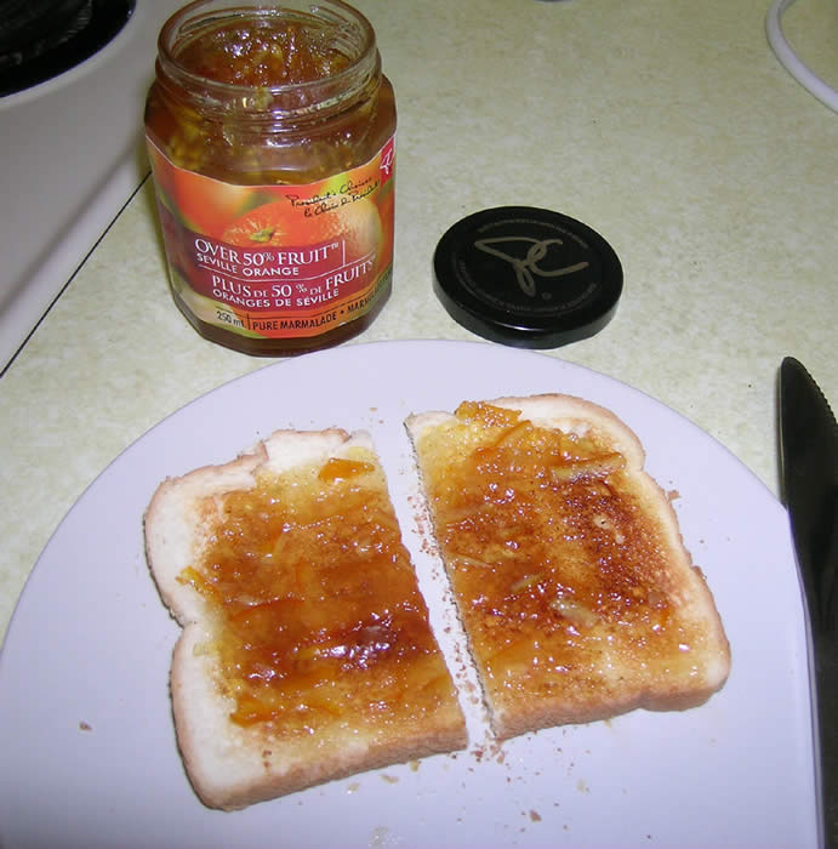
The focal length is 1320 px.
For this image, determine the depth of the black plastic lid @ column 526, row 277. 46.7 centimetres.
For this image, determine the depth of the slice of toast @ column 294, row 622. 36.7 centimetres.
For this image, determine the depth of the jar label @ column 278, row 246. 40.2 centimetres.
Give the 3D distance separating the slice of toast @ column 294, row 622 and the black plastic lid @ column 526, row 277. 16.4 centimetres.
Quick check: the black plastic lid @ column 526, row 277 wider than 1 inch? Yes.
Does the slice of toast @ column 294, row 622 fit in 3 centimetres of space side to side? No.
